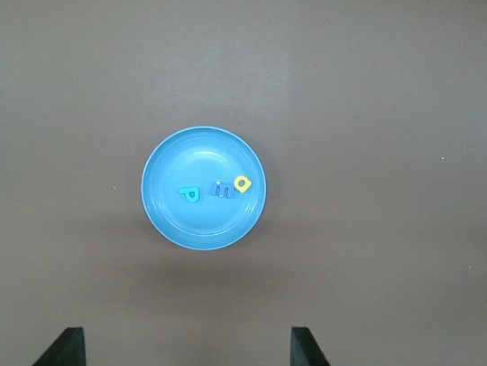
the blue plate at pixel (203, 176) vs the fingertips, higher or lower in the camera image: higher
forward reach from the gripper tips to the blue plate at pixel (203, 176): 16.2 in
